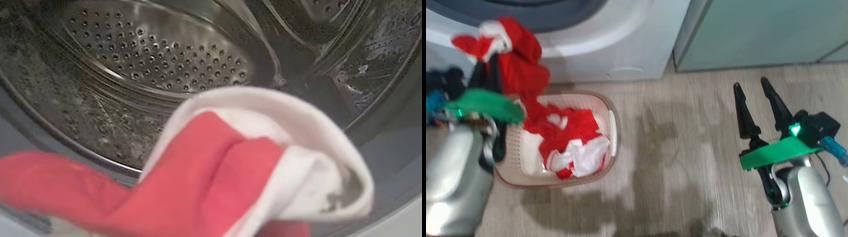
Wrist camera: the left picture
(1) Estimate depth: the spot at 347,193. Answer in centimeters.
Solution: 9.5 centimeters, roughly.
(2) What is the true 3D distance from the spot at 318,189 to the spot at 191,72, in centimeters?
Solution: Approximately 53.2 centimeters.
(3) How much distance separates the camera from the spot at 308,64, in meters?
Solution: Approximately 0.602 meters.
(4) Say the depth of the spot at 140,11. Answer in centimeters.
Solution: I'd say 56.9 centimeters.
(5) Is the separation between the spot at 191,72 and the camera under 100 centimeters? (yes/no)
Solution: Yes.
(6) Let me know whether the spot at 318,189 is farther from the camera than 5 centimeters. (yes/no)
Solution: Yes.
